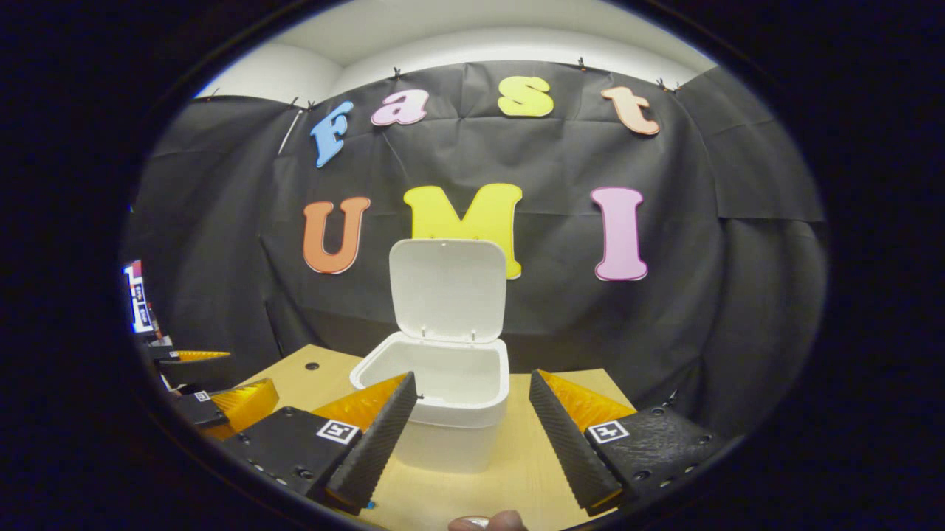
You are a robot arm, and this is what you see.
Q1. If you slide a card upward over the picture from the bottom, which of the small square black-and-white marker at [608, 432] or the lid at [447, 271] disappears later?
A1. The lid

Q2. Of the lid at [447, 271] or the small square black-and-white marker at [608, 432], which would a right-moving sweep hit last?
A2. The small square black-and-white marker

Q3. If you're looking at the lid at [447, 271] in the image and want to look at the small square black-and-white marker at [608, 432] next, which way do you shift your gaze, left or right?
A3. Right

